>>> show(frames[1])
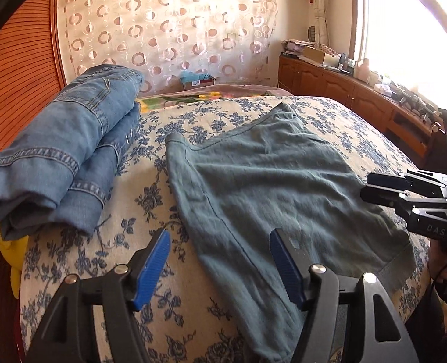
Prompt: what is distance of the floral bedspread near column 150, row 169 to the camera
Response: 222 millimetres.

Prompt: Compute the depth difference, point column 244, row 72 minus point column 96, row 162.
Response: 1710 millimetres.

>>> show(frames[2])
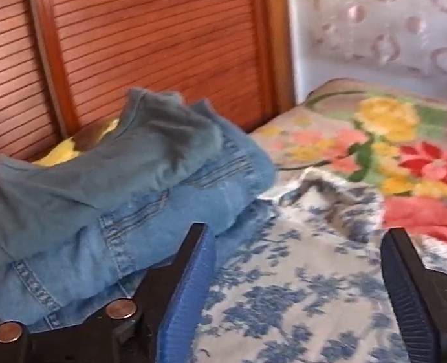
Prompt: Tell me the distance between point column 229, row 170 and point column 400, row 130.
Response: 899 millimetres.

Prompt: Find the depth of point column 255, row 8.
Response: 1175 millimetres.

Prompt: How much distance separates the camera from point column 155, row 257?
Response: 324 millimetres.

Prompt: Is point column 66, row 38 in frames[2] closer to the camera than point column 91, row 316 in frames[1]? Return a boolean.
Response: False

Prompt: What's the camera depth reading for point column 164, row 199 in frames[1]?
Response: 188 millimetres.

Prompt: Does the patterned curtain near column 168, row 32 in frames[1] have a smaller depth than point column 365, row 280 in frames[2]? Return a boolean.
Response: False

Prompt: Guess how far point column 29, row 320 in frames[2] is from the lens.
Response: 278 millimetres.

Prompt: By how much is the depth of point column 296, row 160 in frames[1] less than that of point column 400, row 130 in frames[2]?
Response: 865 millimetres.

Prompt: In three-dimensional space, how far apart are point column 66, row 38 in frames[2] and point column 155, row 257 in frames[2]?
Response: 641 millimetres.

